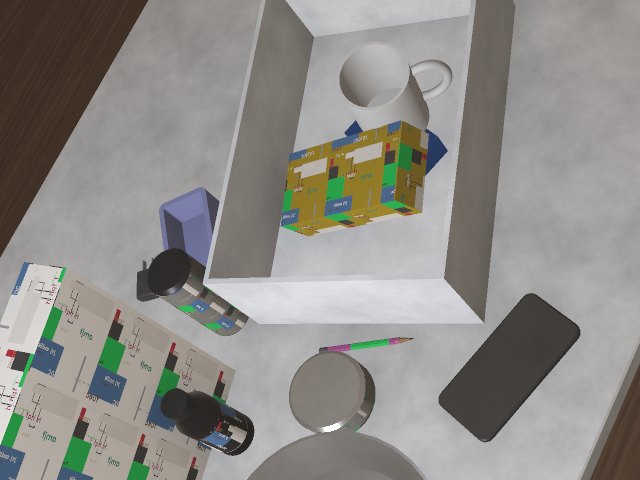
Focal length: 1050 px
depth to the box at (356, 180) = 1.081 metres.
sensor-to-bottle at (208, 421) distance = 1.040 metres.
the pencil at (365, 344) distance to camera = 1.090 metres.
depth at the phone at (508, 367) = 1.010 metres.
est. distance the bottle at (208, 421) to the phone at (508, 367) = 0.298 metres.
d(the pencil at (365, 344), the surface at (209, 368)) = 0.167 metres.
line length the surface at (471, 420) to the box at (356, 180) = 0.268 metres.
